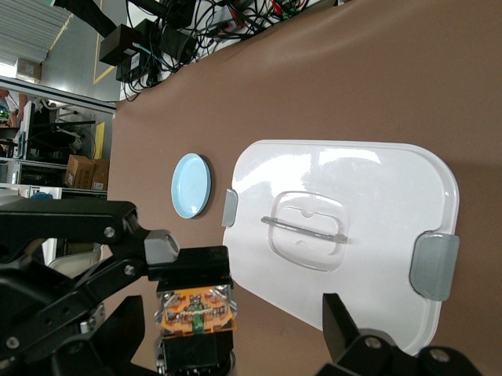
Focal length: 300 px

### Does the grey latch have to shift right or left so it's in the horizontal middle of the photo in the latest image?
left

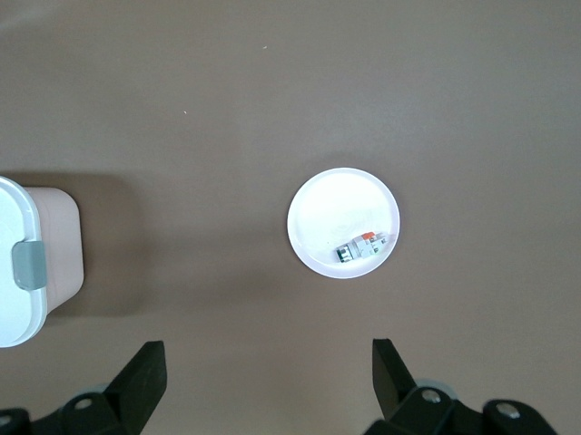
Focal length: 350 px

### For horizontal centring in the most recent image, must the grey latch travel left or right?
right

